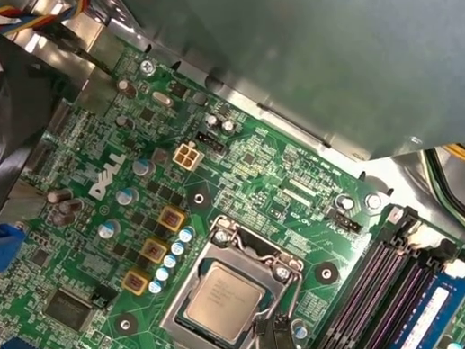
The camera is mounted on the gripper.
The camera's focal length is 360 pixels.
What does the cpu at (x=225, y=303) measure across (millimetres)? Probably around 31 mm.
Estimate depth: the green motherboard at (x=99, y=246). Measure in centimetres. Roughly 18.1 cm.
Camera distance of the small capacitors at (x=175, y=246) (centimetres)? About 17.4 cm from the camera.
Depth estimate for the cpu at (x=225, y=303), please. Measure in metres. It's about 0.177 m away.
